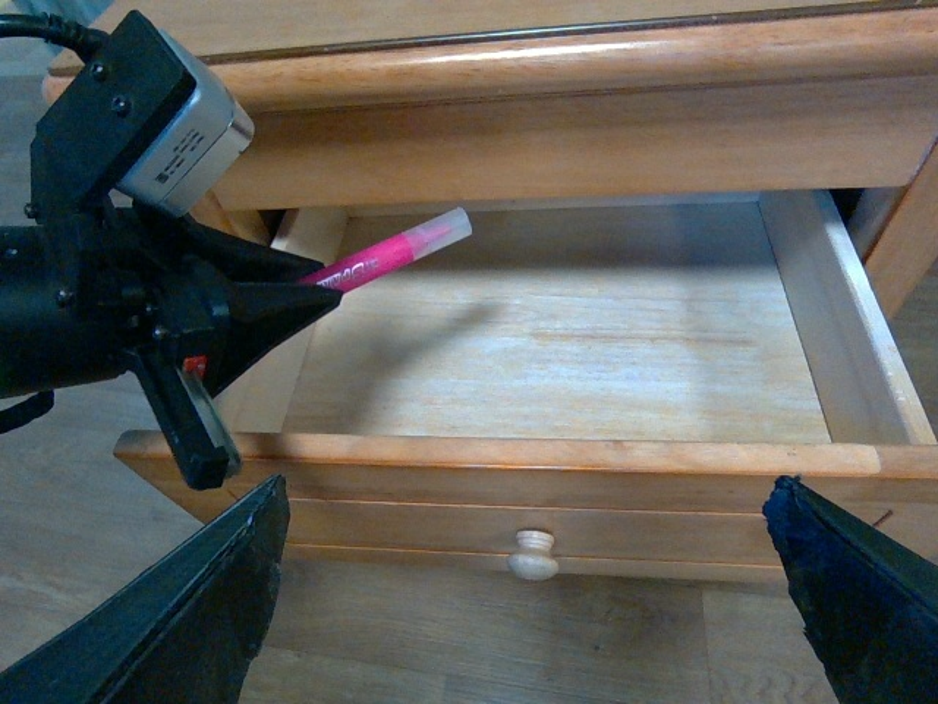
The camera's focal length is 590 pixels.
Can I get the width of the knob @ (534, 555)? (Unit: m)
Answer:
Just about 0.020 m.
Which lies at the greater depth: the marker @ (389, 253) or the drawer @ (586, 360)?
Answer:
That would be the drawer.
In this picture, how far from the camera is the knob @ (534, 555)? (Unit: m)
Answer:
Around 0.271 m.
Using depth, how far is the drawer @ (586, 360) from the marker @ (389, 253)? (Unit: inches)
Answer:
Approximately 6.2 in.
